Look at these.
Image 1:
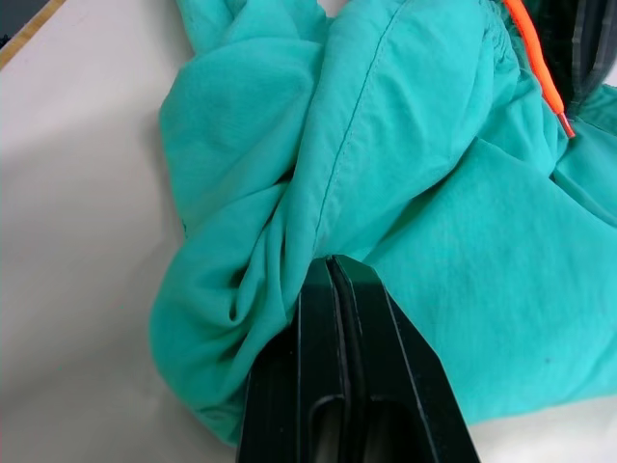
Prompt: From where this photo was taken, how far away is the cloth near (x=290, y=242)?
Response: 7.3 centimeters.

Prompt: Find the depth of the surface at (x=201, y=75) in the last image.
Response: 9.4 centimeters.

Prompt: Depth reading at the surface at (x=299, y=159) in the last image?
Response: 8.5 centimeters.

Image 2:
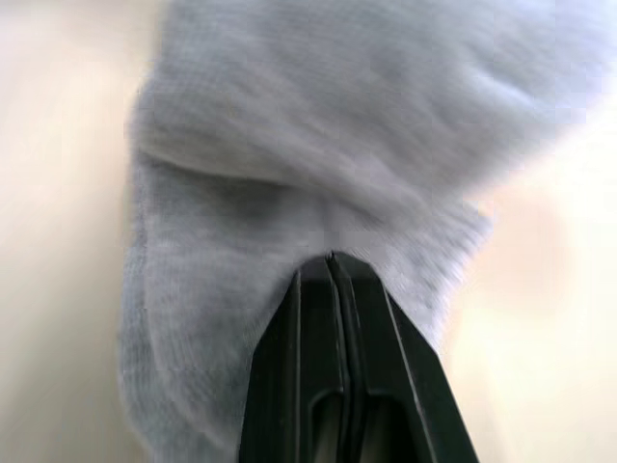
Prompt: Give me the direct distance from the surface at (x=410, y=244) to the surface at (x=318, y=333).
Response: 4.7 centimeters.

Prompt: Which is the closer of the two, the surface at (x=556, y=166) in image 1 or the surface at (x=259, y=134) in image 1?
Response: The surface at (x=259, y=134) in image 1.

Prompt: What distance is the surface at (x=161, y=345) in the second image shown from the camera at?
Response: 7.9 centimeters.

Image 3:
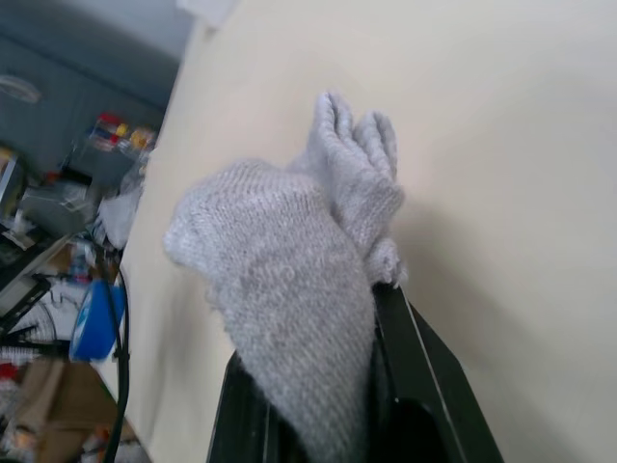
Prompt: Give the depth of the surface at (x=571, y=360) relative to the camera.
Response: 8.6 centimeters.

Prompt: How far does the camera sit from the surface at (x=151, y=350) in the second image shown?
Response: 7.9 centimeters.

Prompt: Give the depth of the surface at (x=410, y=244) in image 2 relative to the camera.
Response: 9.9 centimeters.

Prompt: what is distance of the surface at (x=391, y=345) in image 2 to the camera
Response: 6.2 centimeters.

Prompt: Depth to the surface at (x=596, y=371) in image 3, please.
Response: 8.2 centimeters.

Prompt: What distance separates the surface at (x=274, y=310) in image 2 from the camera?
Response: 7.8 centimeters.

